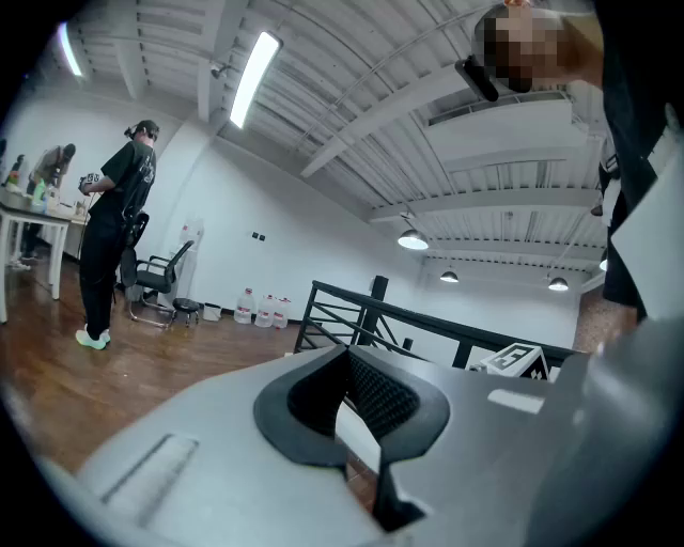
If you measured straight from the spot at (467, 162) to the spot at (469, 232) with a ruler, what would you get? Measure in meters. I get 1.921 m.
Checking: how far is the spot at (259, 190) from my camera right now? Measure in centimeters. That's 208.0 cm.
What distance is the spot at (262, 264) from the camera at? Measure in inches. 88.7 in.
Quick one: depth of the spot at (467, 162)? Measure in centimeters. About 153.4 cm.
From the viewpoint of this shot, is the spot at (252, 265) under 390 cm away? yes
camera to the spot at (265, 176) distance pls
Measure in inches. The camera is 82.5 in from the spot at (265, 176).
